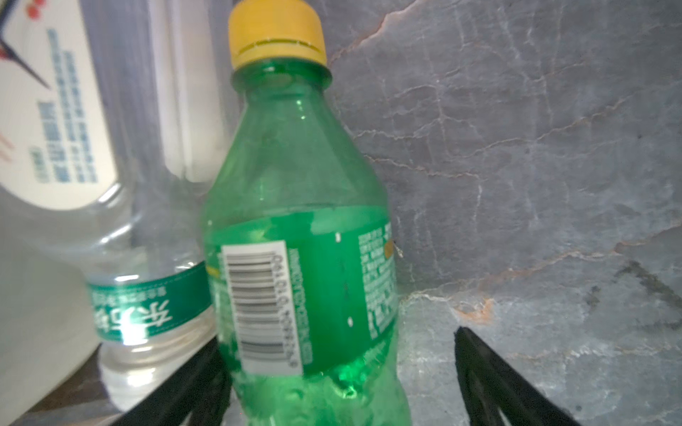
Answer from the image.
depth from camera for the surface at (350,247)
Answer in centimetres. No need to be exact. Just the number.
6

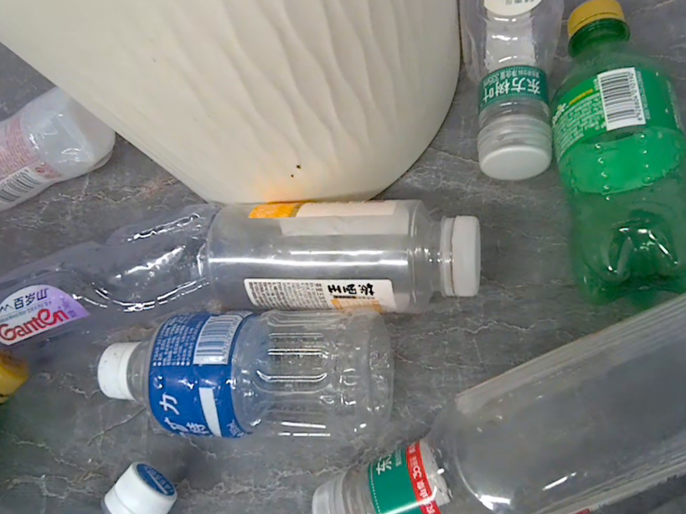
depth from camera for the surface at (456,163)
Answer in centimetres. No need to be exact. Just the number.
35

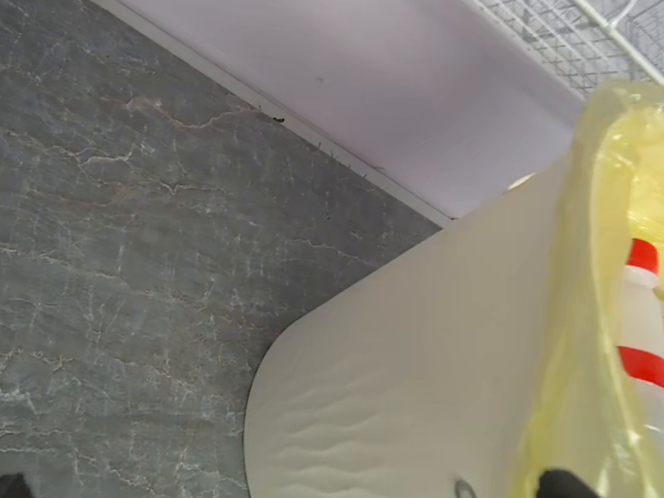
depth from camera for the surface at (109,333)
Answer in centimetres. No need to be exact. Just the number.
36

